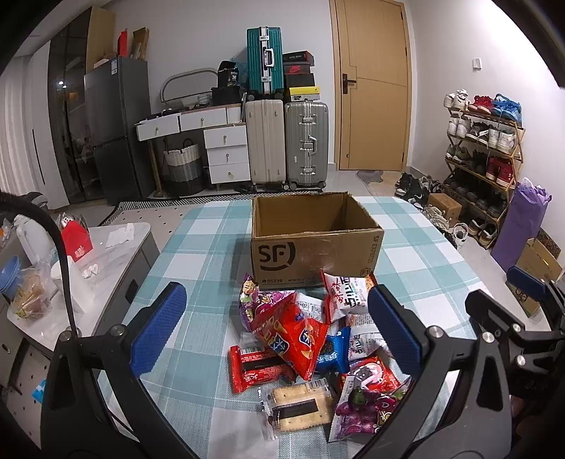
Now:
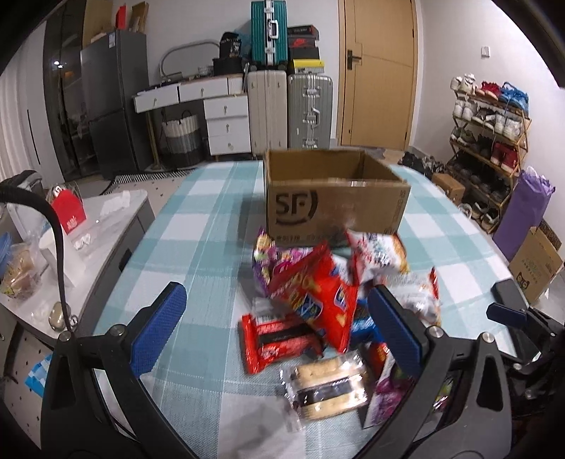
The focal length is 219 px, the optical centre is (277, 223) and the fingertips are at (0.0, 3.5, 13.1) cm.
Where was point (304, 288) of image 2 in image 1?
[275, 329]
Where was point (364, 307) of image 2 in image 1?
[331, 342]
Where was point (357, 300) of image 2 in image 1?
[326, 336]
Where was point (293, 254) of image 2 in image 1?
[274, 297]
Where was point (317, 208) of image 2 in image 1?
[296, 256]
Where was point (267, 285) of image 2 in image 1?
[250, 323]
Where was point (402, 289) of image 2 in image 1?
[367, 328]
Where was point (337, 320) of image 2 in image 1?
[303, 355]
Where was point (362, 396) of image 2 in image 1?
[325, 415]
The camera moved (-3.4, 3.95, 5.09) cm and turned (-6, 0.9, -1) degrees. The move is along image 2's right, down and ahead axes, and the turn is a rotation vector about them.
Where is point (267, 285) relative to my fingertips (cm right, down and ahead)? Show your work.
In image 1: (250, 323)
Lens distortion: too large to triangulate
Depth by eye ≈ 25.1 cm
Right of the camera ≈ -1.2 cm
Down from the camera ≈ 7.4 cm
Offset = (right, down, depth) - fingertips = (-1.2, 7.4, 25.1) - (0.0, 3.5, 13.1) = (-1.2, 3.9, 12.0) cm
Would closing now pinch that exact spot? no
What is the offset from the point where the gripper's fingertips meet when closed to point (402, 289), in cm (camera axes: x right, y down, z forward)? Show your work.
In image 1: (367, 328)
Lens distortion: too large to triangulate
Depth by eye ≈ 22.6 cm
Right of the camera ≈ 15.3 cm
Down from the camera ≈ 8.1 cm
Offset = (right, down, depth) - fingertips = (15.3, 8.1, 22.6) - (0.0, 3.5, 13.1) = (15.3, 4.6, 9.5) cm
Would closing now pinch that exact spot? no
